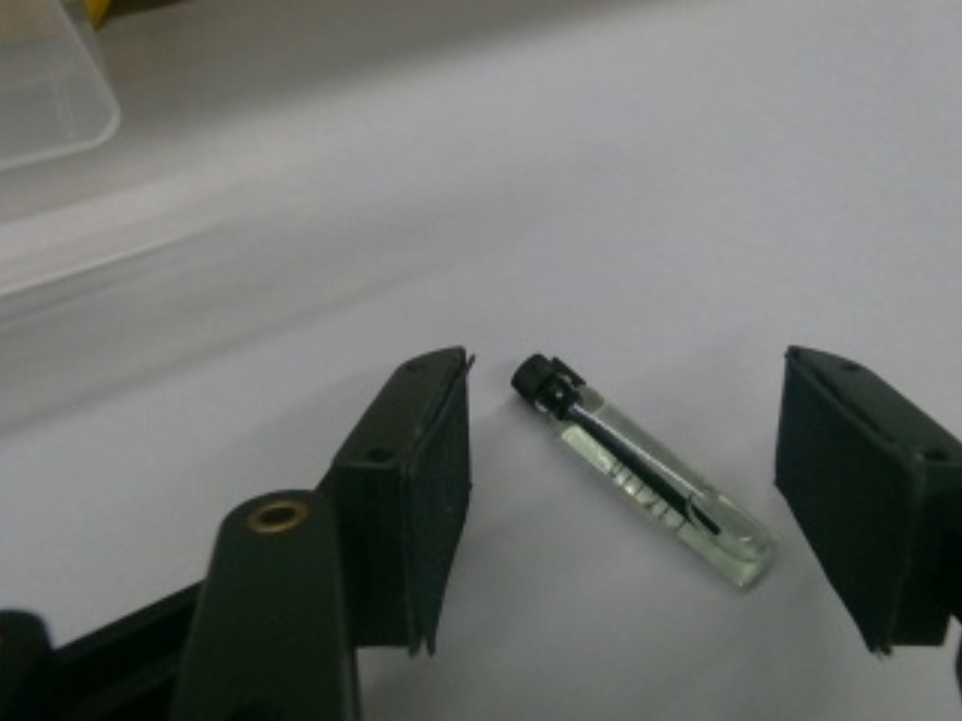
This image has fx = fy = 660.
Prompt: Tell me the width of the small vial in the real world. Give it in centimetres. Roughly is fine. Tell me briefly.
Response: Maybe 1 cm.

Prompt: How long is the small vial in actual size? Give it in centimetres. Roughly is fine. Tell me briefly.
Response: 5 cm, roughly.

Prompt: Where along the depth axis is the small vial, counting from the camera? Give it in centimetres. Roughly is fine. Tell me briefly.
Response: Its depth is about 11 cm.

